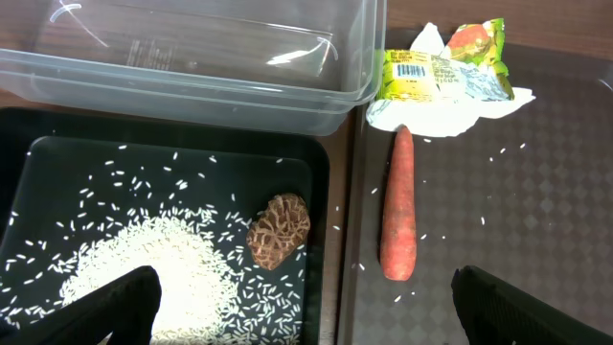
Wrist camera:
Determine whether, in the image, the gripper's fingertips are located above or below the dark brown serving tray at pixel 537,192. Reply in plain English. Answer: The gripper's fingertips appear below the dark brown serving tray at pixel 537,192 in the image.
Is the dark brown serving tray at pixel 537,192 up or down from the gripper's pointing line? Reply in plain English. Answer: In the gripper's own frame, pointing straight at the dark brown serving tray at pixel 537,192 requires the gripper to move down.
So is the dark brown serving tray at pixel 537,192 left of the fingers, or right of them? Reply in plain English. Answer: In the photo, the dark brown serving tray at pixel 537,192 is found to the right of the gripper.
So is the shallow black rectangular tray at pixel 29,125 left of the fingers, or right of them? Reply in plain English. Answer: In the photo, the shallow black rectangular tray at pixel 29,125 is found to the left of the gripper.
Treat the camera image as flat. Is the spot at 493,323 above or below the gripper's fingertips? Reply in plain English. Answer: In the camera image, the spot at 493,323 is below the gripper's fingertips.
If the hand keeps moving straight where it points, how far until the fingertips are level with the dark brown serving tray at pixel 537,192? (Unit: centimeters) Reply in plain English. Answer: Projected onto the approach axis, the distance from the fingertips to the dark brown serving tray at pixel 537,192 comes to 18.9 centimeters.
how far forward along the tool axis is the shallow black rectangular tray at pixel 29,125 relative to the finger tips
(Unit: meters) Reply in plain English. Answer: Along where the gripper points, the separation between its tips and the shallow black rectangular tray at pixel 29,125 is 0.174 meters.
